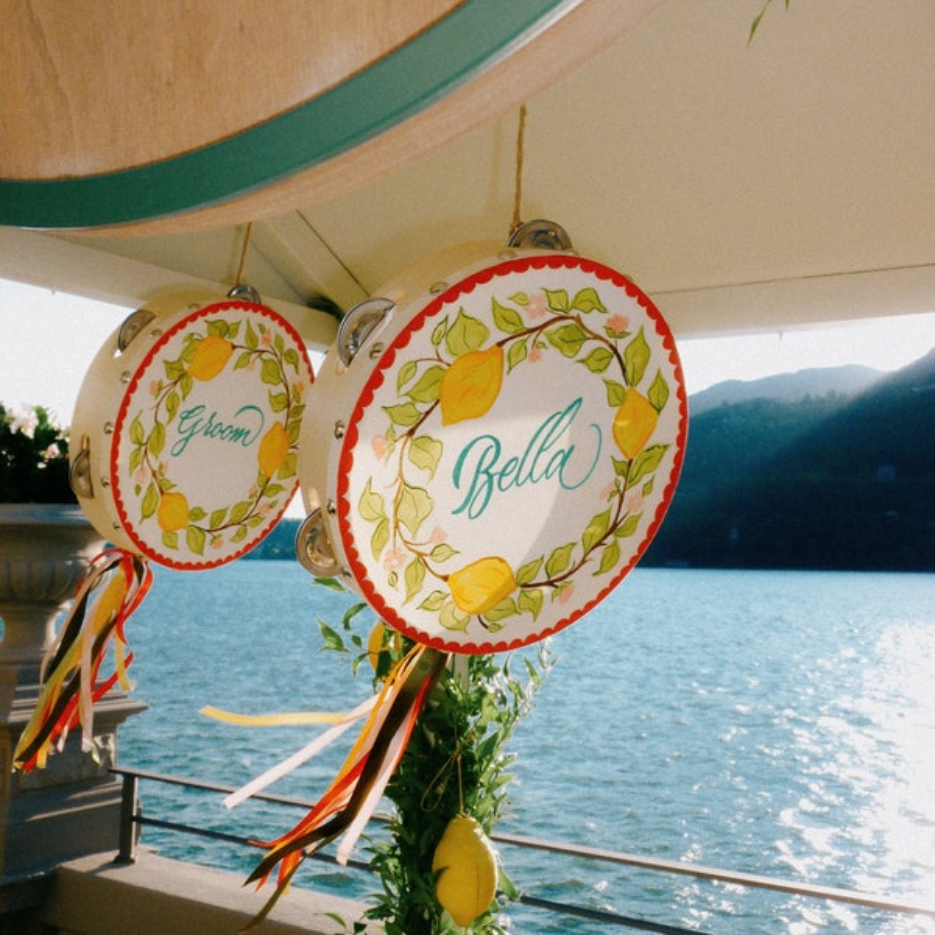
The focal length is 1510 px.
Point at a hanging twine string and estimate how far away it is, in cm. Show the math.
Position in the image: (518, 170)
Edges: (511, 236), (522, 105)
Apparent span = √((522 - 511)² + (236 - 105)²) = 131 px
Actual span ≈ 8.2 cm
Distance = focal length × actual span / apparent span = 1510 × 8.2 / 131 = 94.5 cm
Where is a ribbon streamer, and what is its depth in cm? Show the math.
Position in the image: (354, 776)
Edges: (248, 929), (438, 652)
Apparent span = √((438 - 248)² + (929 - 652)²) = 336 px
Actual span ≈ 23.1 cm
Distance = focal length × actual span / apparent span = 1510 × 23.1 / 336 = 103.8 cm
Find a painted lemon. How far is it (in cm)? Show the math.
Position in the image: (465, 870)
Edges: (463, 815), (465, 927)
Apparent span = √((465 - 463)² + (927 - 815)²) = 112 px
Actual span ≈ 8.4 cm
Distance = focal length × actual span / apparent span = 1510 × 8.4 / 112 = 113.2 cm
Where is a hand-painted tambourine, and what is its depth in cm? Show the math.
Position in the image: (493, 444)
Edges: (384, 619), (605, 267)
Apparent span = √((605 - 384)² + (619 - 267)²) = 416 px
Actual span ≈ 24.6 cm
Distance = focal length × actual span / apparent span = 1510 × 24.6 / 416 = 89.3 cm
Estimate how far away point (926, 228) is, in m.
1.580
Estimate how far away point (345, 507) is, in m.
0.876
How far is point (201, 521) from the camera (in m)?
1.264
